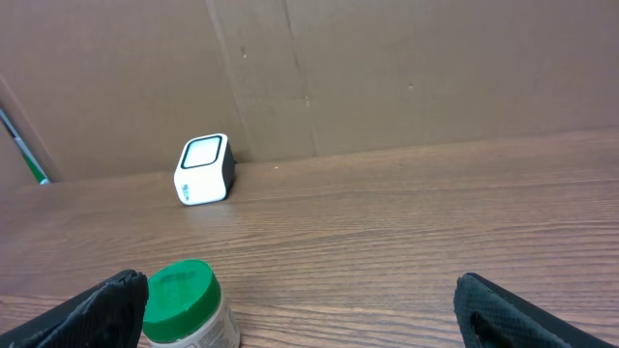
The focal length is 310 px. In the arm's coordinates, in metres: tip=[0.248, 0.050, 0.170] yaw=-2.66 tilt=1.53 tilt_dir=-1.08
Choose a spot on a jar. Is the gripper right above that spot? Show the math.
Jar: at (190, 322)
Where the gripper would land: below the image
Error right in the image ≈ -0.114 m
Error up in the image ≈ 0.089 m
Image right, in the arm's axes = (cos(yaw), sin(yaw)) = (cos(-2.66), sin(-2.66)) = (-0.886, -0.463)
Image up, in the arm's axes = (-sin(yaw), cos(yaw)) = (0.463, -0.886)
Move = error right × image right + error up × image up = -0.114 × (-0.886, -0.463) + 0.089 × (0.463, -0.886) = (0.142, -0.026) m
Target = tip + move = (0.248, 0.050) + (0.142, -0.026) = (0.390, 0.024) m
Distance to move = √(0.142² + (-0.026)²) = 0.144 m
Lined up (within 0.02 m)? 0.144 ≥ 0.02, so no
